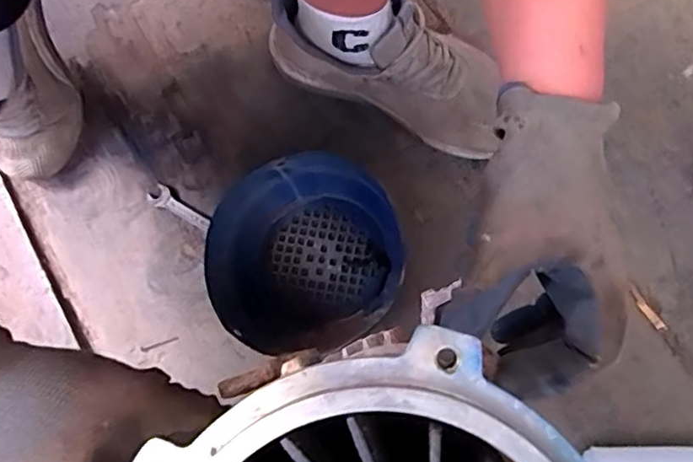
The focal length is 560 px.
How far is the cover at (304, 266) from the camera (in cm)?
58.9
